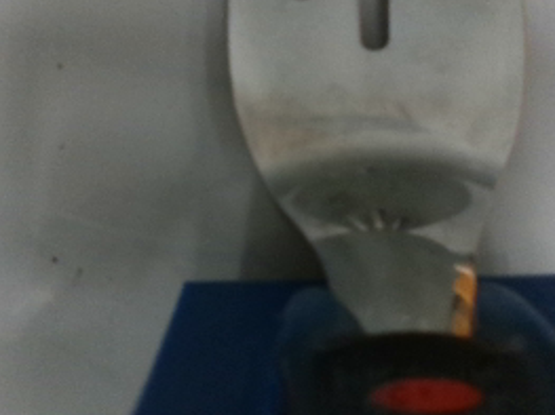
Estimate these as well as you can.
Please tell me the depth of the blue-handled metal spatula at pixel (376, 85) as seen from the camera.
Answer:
3.3in
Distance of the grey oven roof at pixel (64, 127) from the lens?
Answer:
3.7in
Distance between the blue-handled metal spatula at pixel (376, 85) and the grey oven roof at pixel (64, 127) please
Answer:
1.8in
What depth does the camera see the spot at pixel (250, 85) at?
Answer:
3.4in
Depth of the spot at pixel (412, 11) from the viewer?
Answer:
3.4in
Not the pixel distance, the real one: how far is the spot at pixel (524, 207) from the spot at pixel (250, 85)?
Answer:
1.7in
